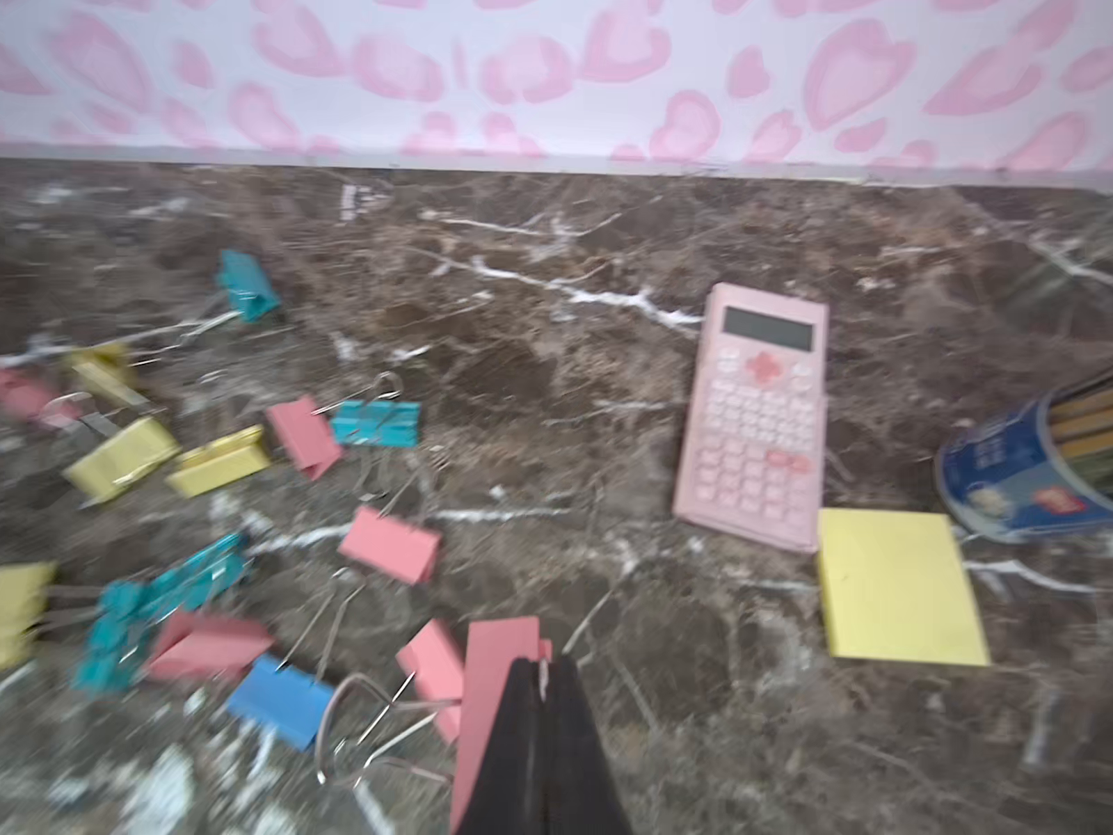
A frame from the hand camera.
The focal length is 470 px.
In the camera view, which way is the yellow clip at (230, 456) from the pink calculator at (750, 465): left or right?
left
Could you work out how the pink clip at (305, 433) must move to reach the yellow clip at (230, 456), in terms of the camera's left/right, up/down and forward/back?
left: 44 mm; down: 14 mm; back: 7 mm
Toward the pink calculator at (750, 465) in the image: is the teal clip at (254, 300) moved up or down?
down
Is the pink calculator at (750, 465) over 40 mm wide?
yep
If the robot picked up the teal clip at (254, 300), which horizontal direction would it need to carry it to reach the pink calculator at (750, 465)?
right
